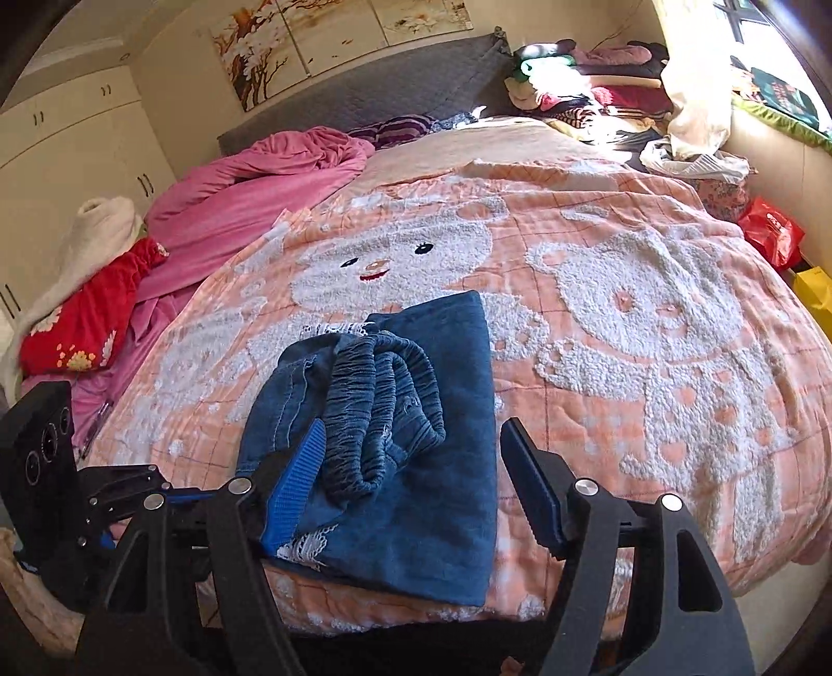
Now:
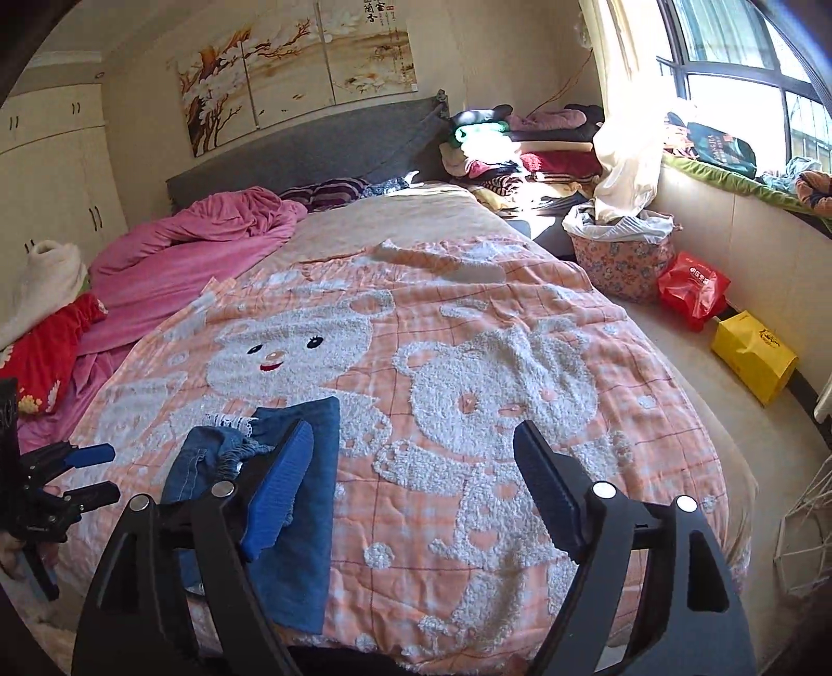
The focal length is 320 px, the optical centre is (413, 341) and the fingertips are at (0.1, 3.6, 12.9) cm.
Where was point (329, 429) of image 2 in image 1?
[476, 324]
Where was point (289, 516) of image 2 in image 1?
[439, 436]
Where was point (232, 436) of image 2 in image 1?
[347, 337]
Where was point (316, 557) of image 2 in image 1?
[482, 491]
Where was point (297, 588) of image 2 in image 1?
[455, 542]
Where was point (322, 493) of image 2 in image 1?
[479, 404]
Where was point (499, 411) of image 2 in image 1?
[657, 310]
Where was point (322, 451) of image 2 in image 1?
[473, 349]
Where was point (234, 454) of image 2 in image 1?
[363, 345]
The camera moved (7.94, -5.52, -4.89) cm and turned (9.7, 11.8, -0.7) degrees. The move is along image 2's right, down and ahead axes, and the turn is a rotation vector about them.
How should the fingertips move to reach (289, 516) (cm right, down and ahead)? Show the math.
Match in image 1: (439, 436)
Lens distortion: too large to triangulate
Depth ≈ 22.1 cm
Right of the camera ≈ -10.2 cm
Down from the camera ≈ 14.4 cm
From the fingertips = (right, down, depth) - fingertips = (-10.2, 14.4, 22.1) - (0.1, 3.6, 12.9) = (-10.3, 10.8, 9.2) cm
Between the fingers? no
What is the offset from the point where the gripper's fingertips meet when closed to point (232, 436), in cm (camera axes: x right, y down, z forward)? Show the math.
Match in image 1: (347, 337)
Lens distortion: too large to triangulate
Depth ≈ 26.6 cm
Right of the camera ≈ -17.7 cm
Down from the camera ≈ 9.2 cm
From the fingertips = (right, down, depth) - fingertips = (-17.7, 9.2, 26.6) - (0.1, 3.6, 12.9) = (-17.8, 5.6, 13.7) cm
Between the fingers? no
